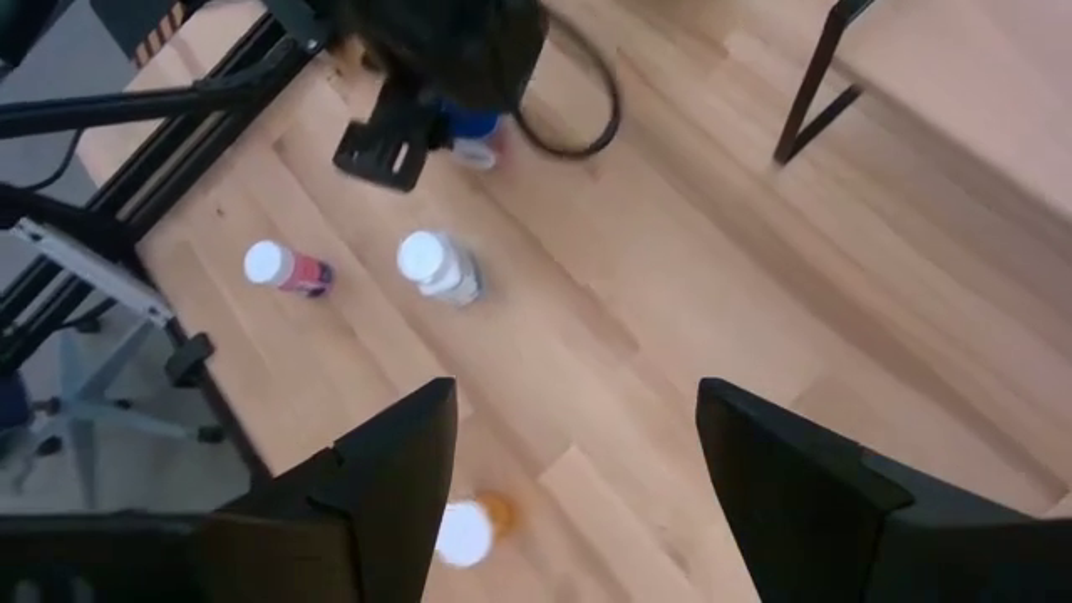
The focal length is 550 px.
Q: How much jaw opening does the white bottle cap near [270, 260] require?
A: 41 mm
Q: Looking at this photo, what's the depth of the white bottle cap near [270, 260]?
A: 464 mm
